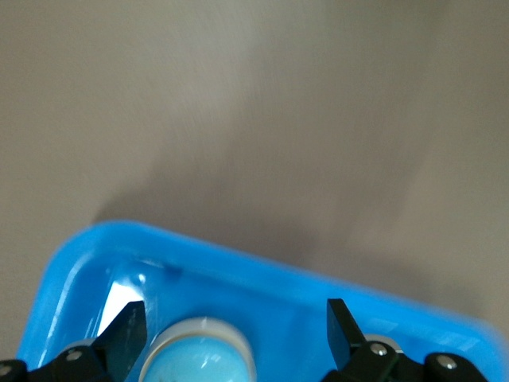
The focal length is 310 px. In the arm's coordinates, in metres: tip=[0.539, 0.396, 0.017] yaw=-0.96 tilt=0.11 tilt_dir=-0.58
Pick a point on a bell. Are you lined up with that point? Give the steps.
Bell: pixel (200, 360)
Spot straight below the gripper: (234, 288)
Gap right in the image ≈ -0.019 m
Gap up in the image ≈ -0.025 m
Image right, in the arm's axes = (cos(yaw), sin(yaw)) = (cos(-0.96), sin(-0.96)) = (0.574, -0.819)
Image up, in the arm's axes = (-sin(yaw), cos(yaw)) = (0.819, 0.574)
Move = gap right × image right + gap up × image up = -0.019 × (0.574, -0.819) + (-0.025) × (0.819, 0.574) = (-0.031, 0.001) m
Target = tip + move = (0.539, 0.396) + (-0.031, 0.001) = (0.508, 0.397) m
Distance to move = √((-0.031)² + 0.001²) = 0.031 m
Lined up (within 0.02 m)? 0.031 ≥ 0.02, so no
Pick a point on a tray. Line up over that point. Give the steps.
Tray: pixel (262, 274)
Spot straight below the gripper: (234, 288)
Gap right in the image ≈ 0.014 m
Gap up in the image ≈ 0.017 m
Image right, in the arm's axes = (cos(yaw), sin(yaw)) = (cos(-0.96), sin(-0.96)) = (0.574, -0.819)
Image up, in the arm's axes = (-sin(yaw), cos(yaw)) = (0.819, 0.574)
Move = gap right × image right + gap up × image up = 0.014 × (0.574, -0.819) + 0.017 × (0.819, 0.574) = (0.022, -0.002) m
Target = tip + move = (0.539, 0.396) + (0.022, -0.002) = (0.561, 0.394) m
Distance to move = √(0.022² + (-0.002)²) = 0.022 m
Lined up before the move (within 0.02 m)? 0.022 ≥ 0.02, so no
